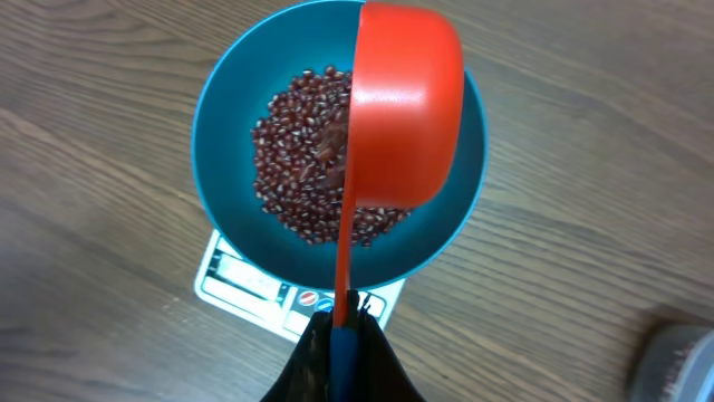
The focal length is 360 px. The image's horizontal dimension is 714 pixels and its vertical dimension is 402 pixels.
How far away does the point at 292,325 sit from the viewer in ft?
0.94

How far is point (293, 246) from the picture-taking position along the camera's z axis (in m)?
0.25

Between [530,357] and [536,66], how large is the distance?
0.793ft

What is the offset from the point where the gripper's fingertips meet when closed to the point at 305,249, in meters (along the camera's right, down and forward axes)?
(-0.033, 0.000, 0.155)

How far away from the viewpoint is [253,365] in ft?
0.99

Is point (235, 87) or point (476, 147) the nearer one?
point (476, 147)

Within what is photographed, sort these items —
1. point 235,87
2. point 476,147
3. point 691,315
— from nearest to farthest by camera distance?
1. point 476,147
2. point 235,87
3. point 691,315

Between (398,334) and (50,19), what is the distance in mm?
412

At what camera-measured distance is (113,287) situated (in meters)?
0.31

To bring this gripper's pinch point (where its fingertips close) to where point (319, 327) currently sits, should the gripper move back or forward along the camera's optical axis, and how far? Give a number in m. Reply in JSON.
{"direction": "back", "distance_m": 0.017}

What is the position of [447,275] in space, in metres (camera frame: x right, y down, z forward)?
(0.077, 0.062, 0.298)

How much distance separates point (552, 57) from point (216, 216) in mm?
294

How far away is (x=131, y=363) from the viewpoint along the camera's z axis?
304mm

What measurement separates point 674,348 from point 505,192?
0.511ft

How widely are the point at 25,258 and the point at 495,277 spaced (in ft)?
1.32

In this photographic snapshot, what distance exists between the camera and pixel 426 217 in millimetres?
244

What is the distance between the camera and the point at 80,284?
1.014ft

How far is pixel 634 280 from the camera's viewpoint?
0.959ft

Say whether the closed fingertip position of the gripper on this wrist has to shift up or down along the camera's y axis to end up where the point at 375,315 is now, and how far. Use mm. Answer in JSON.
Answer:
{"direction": "down", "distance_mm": 54}

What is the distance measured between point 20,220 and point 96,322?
11.2cm

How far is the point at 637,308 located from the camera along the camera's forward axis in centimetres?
29.1

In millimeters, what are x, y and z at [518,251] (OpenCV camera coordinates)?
(135, 43, 297)

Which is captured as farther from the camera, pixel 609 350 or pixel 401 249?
pixel 609 350

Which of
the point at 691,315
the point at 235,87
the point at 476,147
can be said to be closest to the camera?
the point at 476,147

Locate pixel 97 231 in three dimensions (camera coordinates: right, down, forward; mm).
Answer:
(-222, 28, 310)

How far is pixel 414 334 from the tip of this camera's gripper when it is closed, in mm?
222
